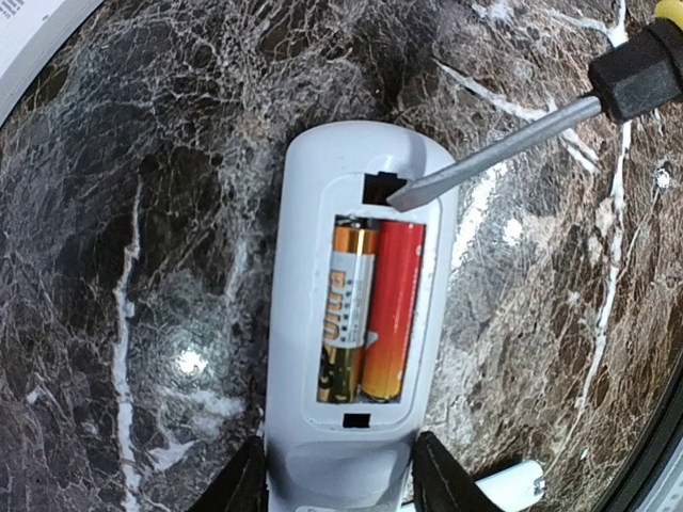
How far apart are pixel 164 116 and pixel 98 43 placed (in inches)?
1.58

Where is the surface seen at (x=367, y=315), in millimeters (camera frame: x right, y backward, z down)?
(8, -82, 13)

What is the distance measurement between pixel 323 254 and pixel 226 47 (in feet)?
0.228

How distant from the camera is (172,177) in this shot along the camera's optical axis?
3.74 inches

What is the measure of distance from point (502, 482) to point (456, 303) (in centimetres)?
7.3

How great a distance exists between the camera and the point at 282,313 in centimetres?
8.3

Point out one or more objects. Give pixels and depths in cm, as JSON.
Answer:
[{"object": "remote", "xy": [339, 453], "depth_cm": 8.3}, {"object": "screwdriver", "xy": [502, 149], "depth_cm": 6.1}]

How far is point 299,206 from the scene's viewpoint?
0.263ft

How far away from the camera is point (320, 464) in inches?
3.26

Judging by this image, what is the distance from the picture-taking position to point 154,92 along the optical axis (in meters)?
0.092

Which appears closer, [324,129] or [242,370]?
[324,129]

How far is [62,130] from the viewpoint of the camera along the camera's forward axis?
8.9cm

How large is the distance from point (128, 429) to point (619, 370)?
191 mm

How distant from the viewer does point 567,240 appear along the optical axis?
0.359 ft

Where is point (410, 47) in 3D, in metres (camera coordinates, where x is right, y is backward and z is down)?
(0.024, -0.099, -0.065)

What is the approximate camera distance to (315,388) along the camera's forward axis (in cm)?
8.2
